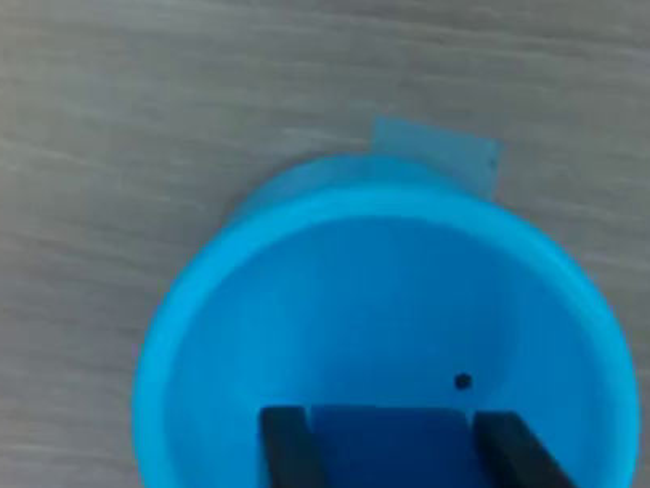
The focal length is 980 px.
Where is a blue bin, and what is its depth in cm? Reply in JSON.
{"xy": [361, 281], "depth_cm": 26.5}
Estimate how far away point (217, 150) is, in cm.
26.6
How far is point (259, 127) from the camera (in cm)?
26.4
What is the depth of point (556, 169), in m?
0.258
